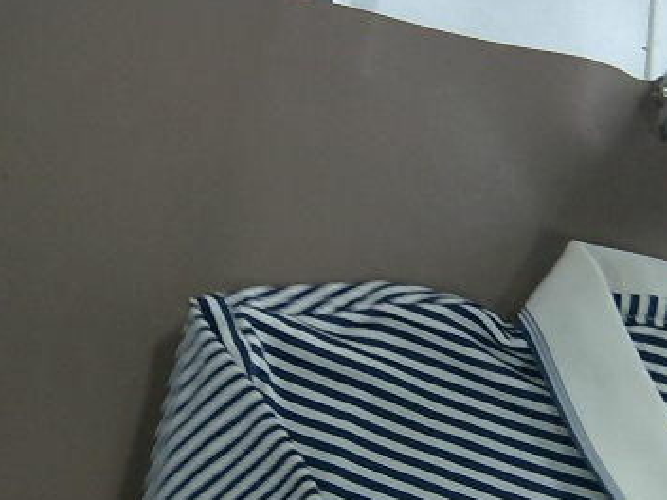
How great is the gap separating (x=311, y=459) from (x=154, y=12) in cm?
19.1

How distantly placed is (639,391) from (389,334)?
9.2 cm

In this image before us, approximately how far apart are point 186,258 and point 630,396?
167 mm

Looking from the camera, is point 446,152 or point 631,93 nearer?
point 446,152

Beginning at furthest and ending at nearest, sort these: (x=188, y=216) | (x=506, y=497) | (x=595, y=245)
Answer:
(x=595, y=245) → (x=188, y=216) → (x=506, y=497)

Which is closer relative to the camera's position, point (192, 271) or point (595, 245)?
point (192, 271)

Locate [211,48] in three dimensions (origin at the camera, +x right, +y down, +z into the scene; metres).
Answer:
(-0.050, -0.082, 0.358)

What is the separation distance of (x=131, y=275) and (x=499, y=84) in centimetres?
17.2

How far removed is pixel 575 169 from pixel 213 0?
164 millimetres

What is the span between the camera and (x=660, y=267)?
0.34 m

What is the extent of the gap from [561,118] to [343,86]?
9.2 centimetres

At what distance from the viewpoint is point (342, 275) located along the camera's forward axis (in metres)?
0.33

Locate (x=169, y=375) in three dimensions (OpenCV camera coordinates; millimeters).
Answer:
(-57, 44, 303)

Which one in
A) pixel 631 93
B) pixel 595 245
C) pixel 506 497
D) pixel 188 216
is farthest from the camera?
pixel 631 93

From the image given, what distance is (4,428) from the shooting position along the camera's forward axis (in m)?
0.29

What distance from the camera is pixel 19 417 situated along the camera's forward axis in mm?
289

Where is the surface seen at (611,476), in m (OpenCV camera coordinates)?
(0.095, 0.078, 0.305)

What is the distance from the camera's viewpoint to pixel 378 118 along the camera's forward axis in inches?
14.05

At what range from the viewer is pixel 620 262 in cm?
34.0

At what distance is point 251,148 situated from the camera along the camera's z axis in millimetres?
343

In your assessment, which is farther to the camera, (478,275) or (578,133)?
(578,133)

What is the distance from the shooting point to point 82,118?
0.34 metres

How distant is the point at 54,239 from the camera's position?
0.32 metres
